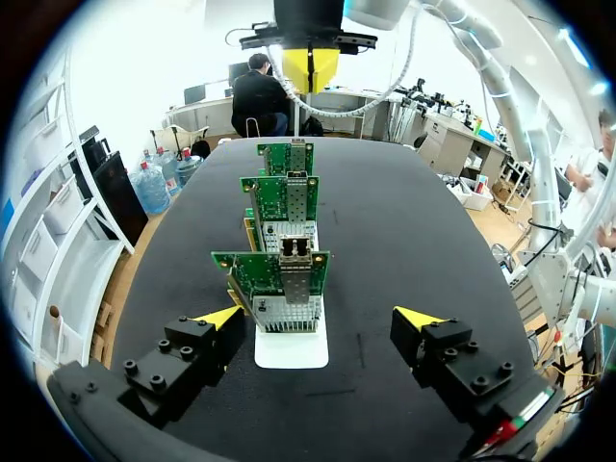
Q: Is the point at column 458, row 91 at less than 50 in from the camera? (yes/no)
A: No.
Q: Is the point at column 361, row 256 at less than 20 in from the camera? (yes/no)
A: Yes.
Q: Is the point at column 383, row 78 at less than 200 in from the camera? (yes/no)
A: Yes.
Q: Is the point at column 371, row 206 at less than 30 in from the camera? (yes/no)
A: Yes.
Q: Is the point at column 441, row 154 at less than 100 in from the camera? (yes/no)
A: Yes.
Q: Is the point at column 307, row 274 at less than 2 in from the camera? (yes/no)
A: No.
